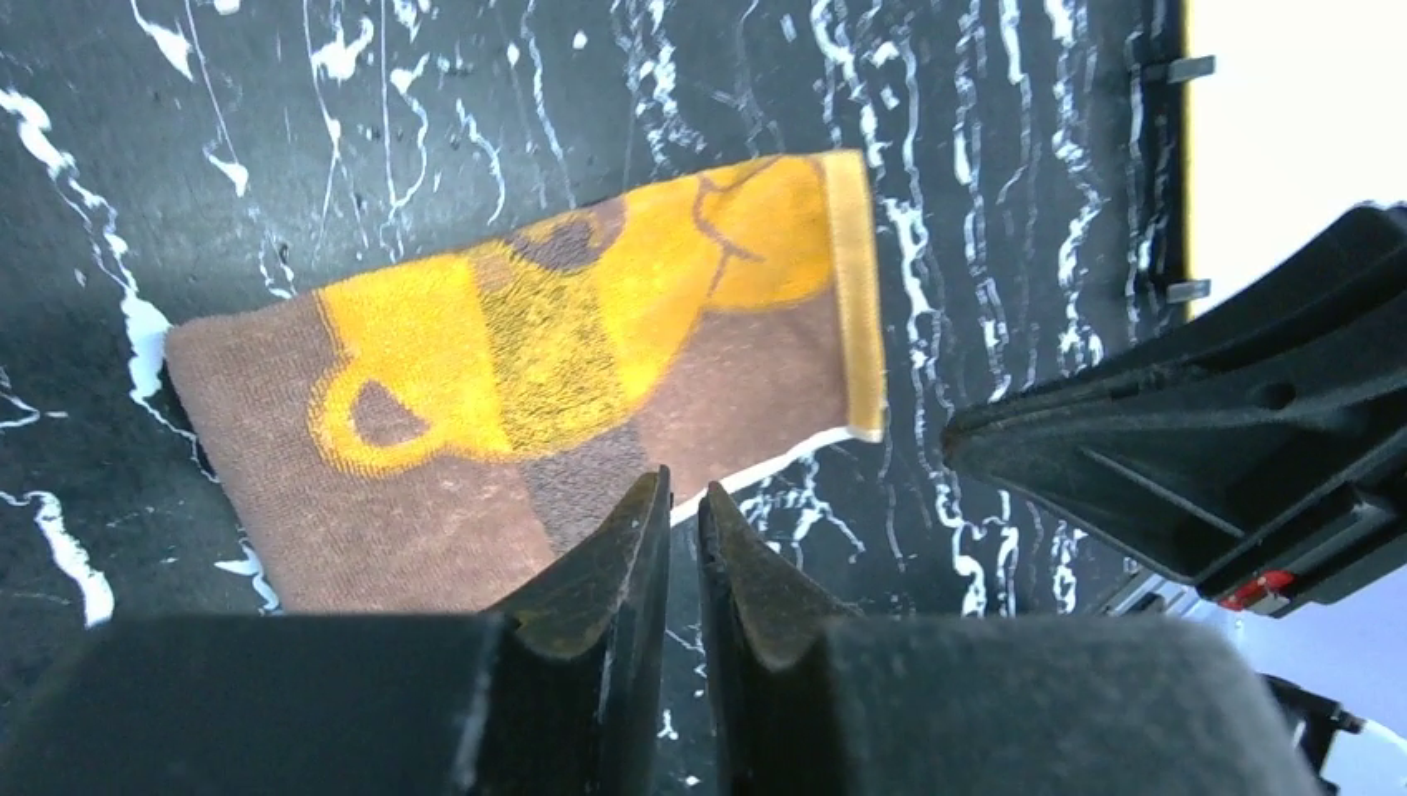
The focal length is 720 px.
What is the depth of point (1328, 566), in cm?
18.7
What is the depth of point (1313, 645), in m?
0.673
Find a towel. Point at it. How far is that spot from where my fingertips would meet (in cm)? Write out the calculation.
Where the fingertips would meet: pixel (681, 495), depth ≈ 14.9 cm
Towel: pixel (437, 407), depth ≈ 22.2 cm
Forward = object depth − fingertip depth = 22.2 − 14.9 = 7.3 cm
Right of the fingertips ≈ -7.7 cm
Down from the fingertips ≈ -1.8 cm
Distance = √(forward² + right² + down²) = √(7.3² + (-7.7)² + (-1.8)²) = 10.8 cm
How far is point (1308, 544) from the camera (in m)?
0.184
